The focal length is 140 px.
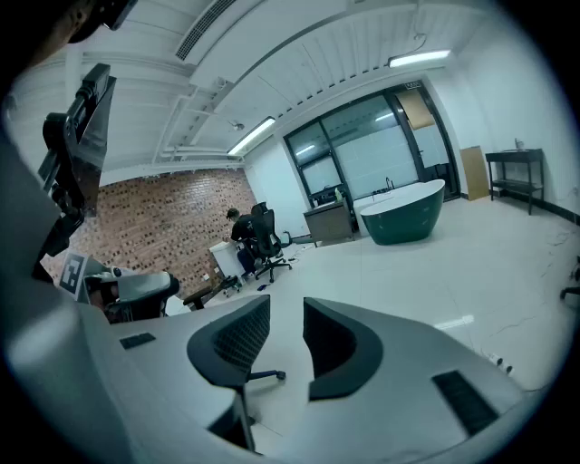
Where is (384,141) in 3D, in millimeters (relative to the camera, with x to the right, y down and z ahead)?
(2010, -1813, 2188)

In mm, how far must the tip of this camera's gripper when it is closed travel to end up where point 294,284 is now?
1781

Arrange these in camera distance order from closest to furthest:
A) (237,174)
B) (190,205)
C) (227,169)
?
(190,205), (227,169), (237,174)

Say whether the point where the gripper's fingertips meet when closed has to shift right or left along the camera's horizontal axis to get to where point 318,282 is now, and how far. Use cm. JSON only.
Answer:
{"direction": "right", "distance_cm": 38.7}

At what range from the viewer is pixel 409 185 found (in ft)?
7.246

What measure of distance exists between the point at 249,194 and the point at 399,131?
12.539 feet

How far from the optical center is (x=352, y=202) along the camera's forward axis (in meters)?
2.924

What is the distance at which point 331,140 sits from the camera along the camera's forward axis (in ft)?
8.731

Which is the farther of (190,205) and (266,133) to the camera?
(266,133)

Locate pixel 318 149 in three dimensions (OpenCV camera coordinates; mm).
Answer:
(724, -1871, 2874)

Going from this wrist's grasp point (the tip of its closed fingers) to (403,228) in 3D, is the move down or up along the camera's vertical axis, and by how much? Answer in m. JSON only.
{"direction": "up", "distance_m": 0.061}

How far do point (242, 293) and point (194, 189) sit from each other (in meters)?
2.124

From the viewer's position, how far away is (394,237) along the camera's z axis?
5.209ft

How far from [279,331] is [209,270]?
1.844 m

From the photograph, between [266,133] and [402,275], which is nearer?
[402,275]

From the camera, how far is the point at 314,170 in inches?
121.44

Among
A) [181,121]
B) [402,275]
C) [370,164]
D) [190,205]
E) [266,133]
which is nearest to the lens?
[402,275]

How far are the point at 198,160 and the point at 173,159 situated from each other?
0.532m

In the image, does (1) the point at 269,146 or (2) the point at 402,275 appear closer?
(2) the point at 402,275

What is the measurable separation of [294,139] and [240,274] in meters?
3.293

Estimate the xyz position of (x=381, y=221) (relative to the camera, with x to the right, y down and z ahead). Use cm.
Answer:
(122.8, -10.4, 159.0)

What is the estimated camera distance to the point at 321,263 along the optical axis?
6.601ft

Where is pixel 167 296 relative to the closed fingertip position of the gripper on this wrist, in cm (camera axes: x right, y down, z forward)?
(-18.1, 5.2, 5.3)

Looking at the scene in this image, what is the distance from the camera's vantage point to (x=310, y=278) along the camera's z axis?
1727 mm

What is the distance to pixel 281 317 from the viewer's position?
48.24 inches

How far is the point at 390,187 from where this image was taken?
2.374 metres

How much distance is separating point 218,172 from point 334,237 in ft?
9.587
